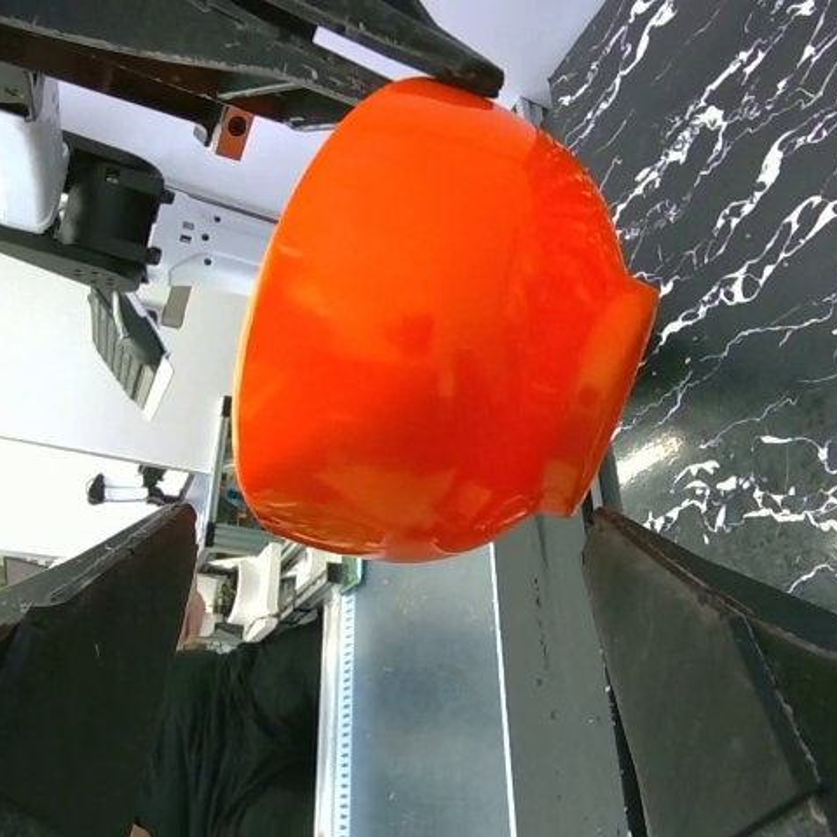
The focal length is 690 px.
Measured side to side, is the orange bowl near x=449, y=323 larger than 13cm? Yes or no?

No.

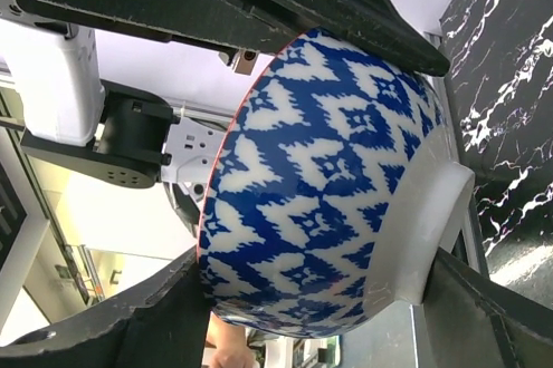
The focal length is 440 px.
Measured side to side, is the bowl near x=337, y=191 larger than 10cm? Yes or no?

No.

